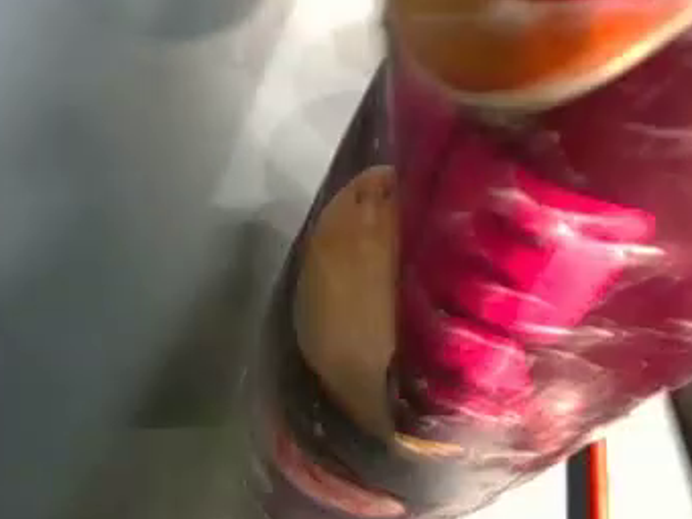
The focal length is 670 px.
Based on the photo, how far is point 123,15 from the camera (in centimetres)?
27.2

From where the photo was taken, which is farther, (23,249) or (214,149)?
(214,149)

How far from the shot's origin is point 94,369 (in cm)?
18.4

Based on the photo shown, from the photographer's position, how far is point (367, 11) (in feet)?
0.972

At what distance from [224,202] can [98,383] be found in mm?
70

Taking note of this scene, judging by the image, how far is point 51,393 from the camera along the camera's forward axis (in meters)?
0.179

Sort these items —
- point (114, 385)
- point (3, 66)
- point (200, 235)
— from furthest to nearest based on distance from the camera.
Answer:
point (3, 66), point (200, 235), point (114, 385)

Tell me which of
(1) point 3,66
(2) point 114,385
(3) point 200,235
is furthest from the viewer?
(1) point 3,66

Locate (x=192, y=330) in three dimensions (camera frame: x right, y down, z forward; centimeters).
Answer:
(-4.3, 2.0, 19.5)

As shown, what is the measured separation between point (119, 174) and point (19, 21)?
0.087m

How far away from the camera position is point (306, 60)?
0.891 ft

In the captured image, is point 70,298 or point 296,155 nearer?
point 70,298

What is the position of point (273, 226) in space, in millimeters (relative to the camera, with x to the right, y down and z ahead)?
(-23, -10, 219)

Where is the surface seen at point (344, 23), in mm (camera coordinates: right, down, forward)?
(0, -101, 288)

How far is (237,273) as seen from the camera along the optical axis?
0.208 m

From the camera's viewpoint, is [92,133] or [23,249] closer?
[23,249]

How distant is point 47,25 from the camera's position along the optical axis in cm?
26.2

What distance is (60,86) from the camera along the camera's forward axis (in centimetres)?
24.4

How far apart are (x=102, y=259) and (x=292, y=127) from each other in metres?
0.083

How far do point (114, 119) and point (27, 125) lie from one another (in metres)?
0.027

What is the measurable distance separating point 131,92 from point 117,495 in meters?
0.143

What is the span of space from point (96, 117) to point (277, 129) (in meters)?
0.061

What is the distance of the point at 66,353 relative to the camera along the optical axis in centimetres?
18.6
